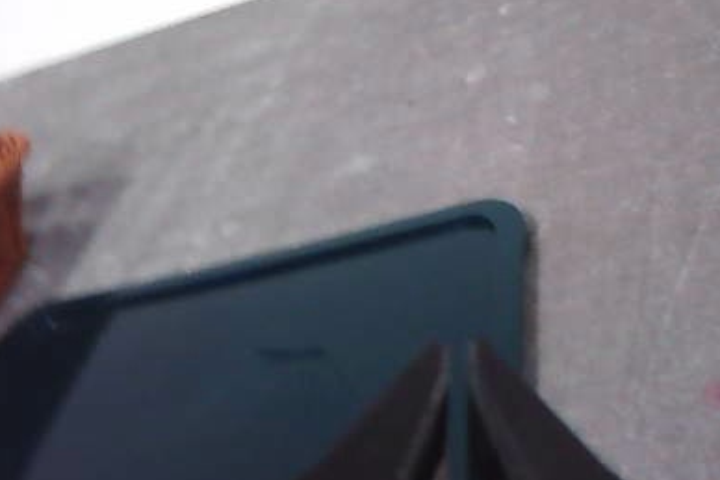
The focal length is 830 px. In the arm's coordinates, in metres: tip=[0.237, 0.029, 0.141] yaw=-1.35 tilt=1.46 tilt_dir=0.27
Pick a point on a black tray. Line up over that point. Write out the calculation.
Black tray: at (253, 408)
Where the gripper would land: below the picture
Offset right in the picture ~ -0.124 m
Offset up in the picture ~ 0.138 m
Picture right, in the arm's axes = (cos(yaw), sin(yaw)) = (cos(-1.35), sin(-1.35)) = (0.219, -0.976)
Picture up, in the arm's axes = (-sin(yaw), cos(yaw)) = (0.976, 0.219)
Move = offset right * picture right + offset up * picture up = -0.124 * (0.219, -0.976) + 0.138 * (0.976, 0.219) = (0.108, 0.151) m
New position = tip + move = (0.237, 0.029) + (0.108, 0.151) = (0.345, 0.180) m
Length of the move = sqrt(0.108**2 + 0.151**2) = 0.186 m
Already lined up (within 0.02 m)? 0.186 >= 0.02, so no
